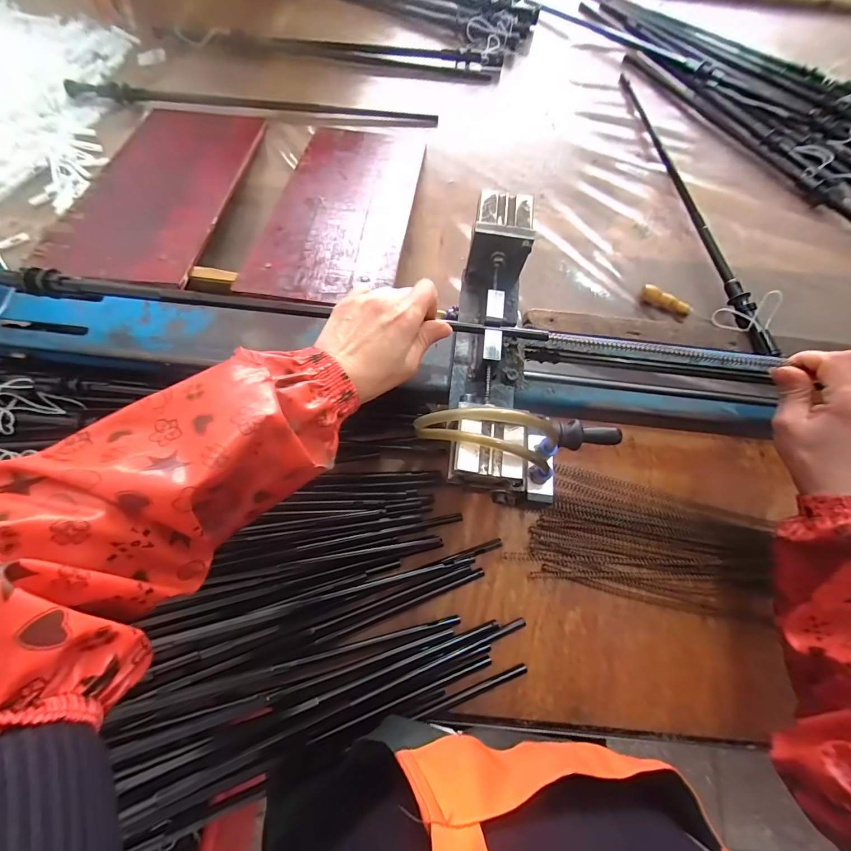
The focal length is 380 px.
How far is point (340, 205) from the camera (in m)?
0.485
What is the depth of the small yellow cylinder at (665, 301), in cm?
49.1
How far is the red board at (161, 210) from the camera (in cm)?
49.0
